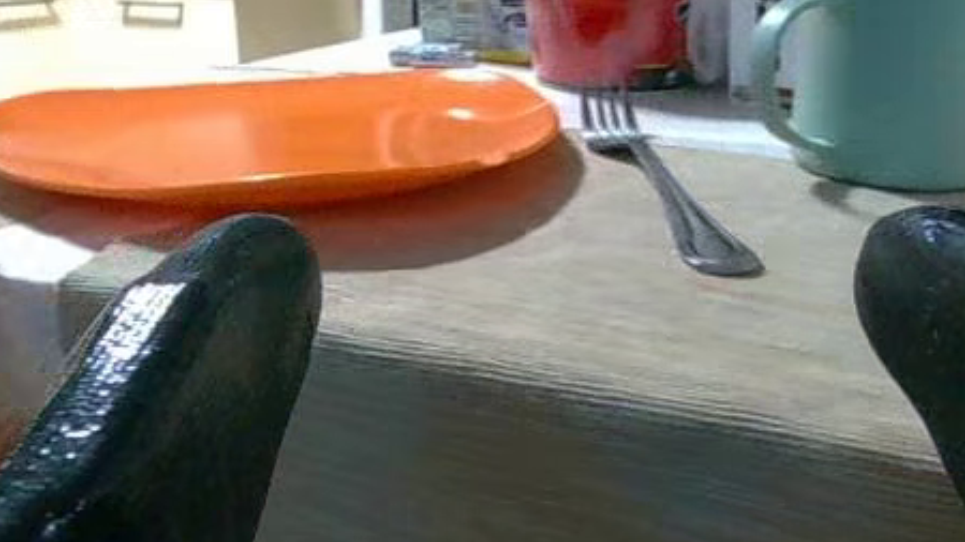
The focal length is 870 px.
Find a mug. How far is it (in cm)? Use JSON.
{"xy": [908, 61], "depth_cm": 29.1}
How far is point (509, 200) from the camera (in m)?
0.28
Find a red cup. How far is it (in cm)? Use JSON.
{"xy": [603, 3], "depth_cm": 48.3}
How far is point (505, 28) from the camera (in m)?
0.61
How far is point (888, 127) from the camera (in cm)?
29.9
